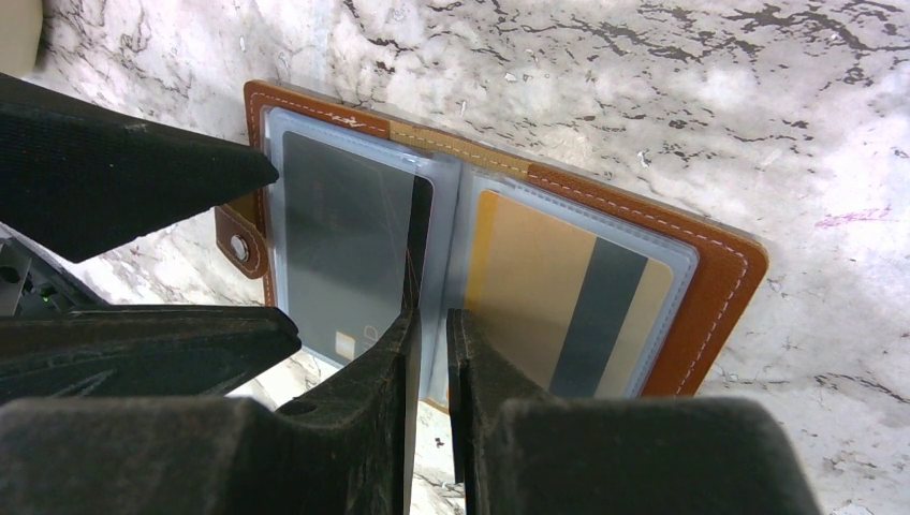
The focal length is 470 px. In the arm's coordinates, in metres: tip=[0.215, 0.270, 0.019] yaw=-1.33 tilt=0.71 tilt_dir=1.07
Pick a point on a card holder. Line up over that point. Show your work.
Card holder: at (500, 177)
Going straight down, the gripper lands at: (452, 305)
Gap right in the picture ≈ 0.019 m
Gap up in the picture ≈ 0.048 m
Picture right, in the arm's axes = (cos(yaw), sin(yaw)) = (cos(-1.33), sin(-1.33)) = (0.238, -0.971)
Picture up, in the arm's axes = (-sin(yaw), cos(yaw)) = (0.971, 0.238)
Move = gap right × picture right + gap up × picture up = 0.019 × (0.238, -0.971) + 0.048 × (0.971, 0.238) = (0.051, -0.007) m
Goal = tip + move = (0.215, 0.270) + (0.051, -0.007) = (0.266, 0.263) m
Distance to move = √(0.051² + (-0.007)²) = 0.051 m
Lined up already (within 0.02 m)? 0.051 ≥ 0.02, so no
